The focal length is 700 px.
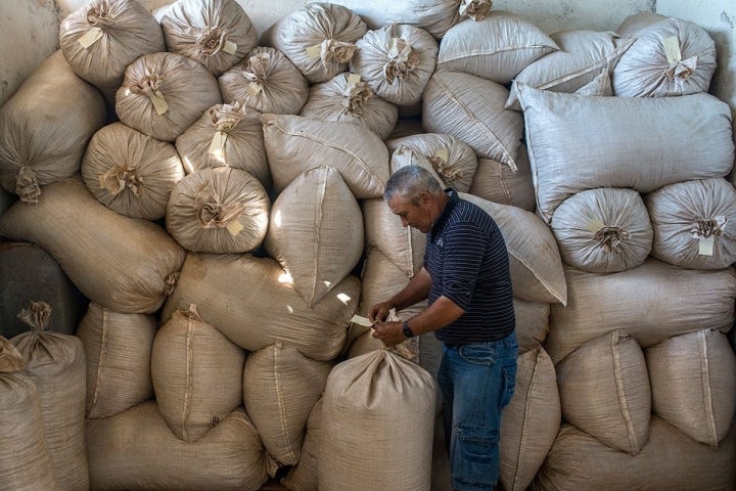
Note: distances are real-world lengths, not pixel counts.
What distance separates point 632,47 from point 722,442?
5.78 feet

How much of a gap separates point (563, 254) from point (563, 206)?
0.20 meters

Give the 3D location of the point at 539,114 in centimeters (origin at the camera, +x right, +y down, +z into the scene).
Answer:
(74, -57, 300)

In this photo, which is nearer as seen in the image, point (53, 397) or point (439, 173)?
point (53, 397)

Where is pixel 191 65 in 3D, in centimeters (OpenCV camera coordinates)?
(-76, -78, 301)

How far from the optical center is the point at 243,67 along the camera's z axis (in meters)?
3.15

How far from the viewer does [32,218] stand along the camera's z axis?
9.20 feet

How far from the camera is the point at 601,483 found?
284 cm

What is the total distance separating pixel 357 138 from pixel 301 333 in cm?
85

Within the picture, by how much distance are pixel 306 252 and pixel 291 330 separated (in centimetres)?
33

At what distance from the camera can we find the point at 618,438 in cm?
285

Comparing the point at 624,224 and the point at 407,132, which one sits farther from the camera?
the point at 407,132

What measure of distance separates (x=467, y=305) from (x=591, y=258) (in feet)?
2.71

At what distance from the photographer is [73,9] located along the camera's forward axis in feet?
11.0

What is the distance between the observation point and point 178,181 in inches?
113

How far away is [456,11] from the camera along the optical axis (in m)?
3.23

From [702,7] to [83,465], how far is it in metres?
3.33

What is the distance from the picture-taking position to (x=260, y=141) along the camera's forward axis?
3002 millimetres

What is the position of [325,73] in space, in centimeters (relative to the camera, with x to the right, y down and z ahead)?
(-19, -79, 317)

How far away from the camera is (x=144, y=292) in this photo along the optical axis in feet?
9.23
